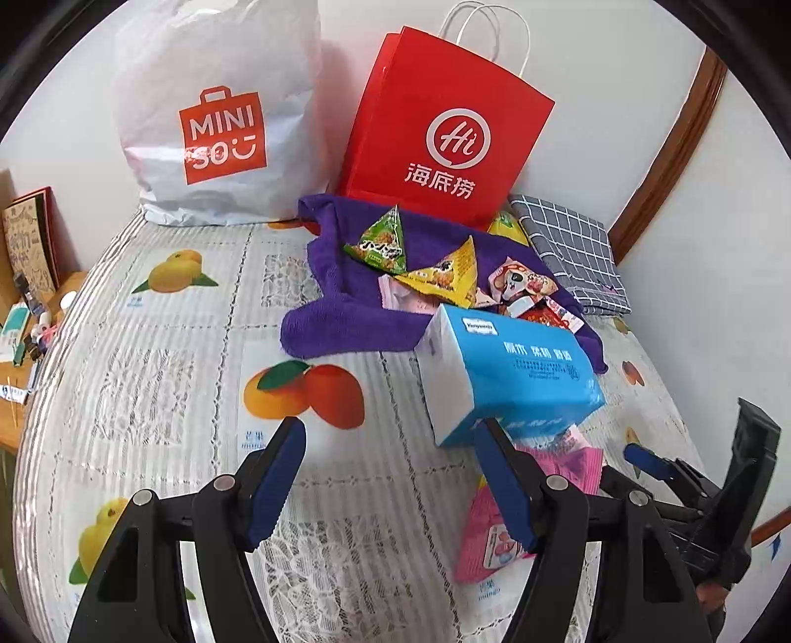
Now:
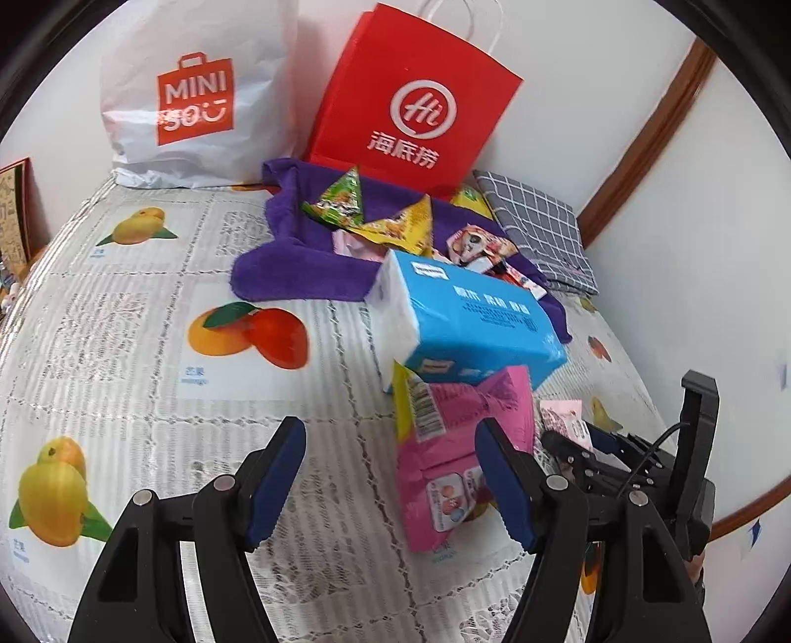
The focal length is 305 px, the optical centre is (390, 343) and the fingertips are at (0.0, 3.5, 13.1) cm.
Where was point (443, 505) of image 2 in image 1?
[497, 548]
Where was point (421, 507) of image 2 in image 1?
[472, 552]
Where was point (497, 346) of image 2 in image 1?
[544, 401]
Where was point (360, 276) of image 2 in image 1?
[410, 330]
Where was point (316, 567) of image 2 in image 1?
[378, 610]
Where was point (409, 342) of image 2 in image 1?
[463, 403]
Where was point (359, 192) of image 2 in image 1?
[400, 232]
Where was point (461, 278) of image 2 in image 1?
[509, 330]
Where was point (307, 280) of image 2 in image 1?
[358, 336]
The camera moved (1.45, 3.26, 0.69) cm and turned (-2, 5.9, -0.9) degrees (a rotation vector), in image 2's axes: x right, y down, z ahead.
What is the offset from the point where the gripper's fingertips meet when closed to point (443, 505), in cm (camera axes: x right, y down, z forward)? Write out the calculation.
In image 1: (497, 548)
Lens distortion: too large to triangulate
Depth by eye ≈ 13.3 cm
Right of the camera ≈ 2.6 cm
Down from the camera ≈ 8.0 cm
Offset = (right, down, depth) − fingertips = (2.6, 8.0, 13.3) − (0.0, 3.5, 13.1) = (2.6, 4.5, 0.2) cm
Between the fingers? no
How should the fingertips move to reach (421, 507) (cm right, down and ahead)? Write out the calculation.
In image 1: (472, 552)
Lens distortion: too large to triangulate
Depth by eye ≈ 13.7 cm
Right of the camera ≈ 1.6 cm
Down from the camera ≈ 8.2 cm
Offset = (right, down, depth) − fingertips = (1.6, 8.2, 13.7) − (0.0, 3.5, 13.1) = (1.6, 4.7, 0.6) cm
Between the fingers? no
